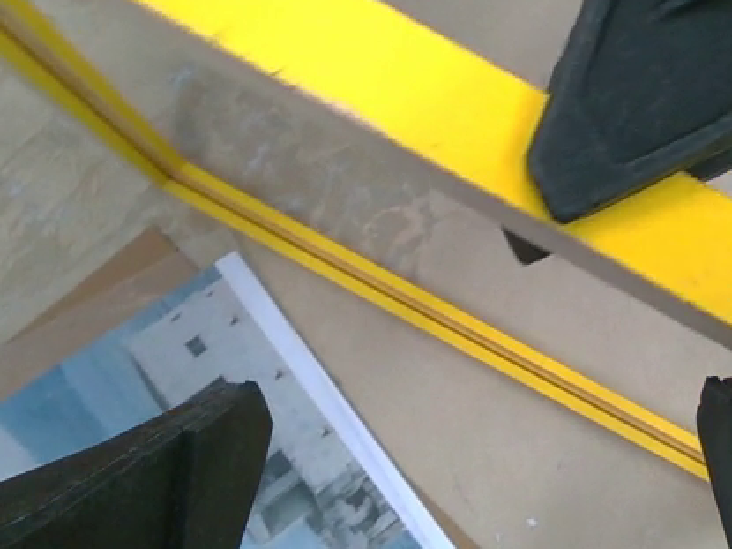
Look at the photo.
Of the point at [196, 479] and the point at [258, 516], nearest the camera position is the point at [196, 479].
The distance between the lens and the point at [122, 468] is 10.5 centimeters.
By my estimate, the point at [358, 272] is 45.7 centimeters from the camera.
The point at [233, 465] lies at roughly 13.9 centimeters from the camera.
Seen from the camera, of the point at [655, 246] and the point at [459, 526] the further one is the point at [459, 526].
Measured point to point, the point at [196, 479] and the point at [233, 465] are 1.5 centimeters apart.
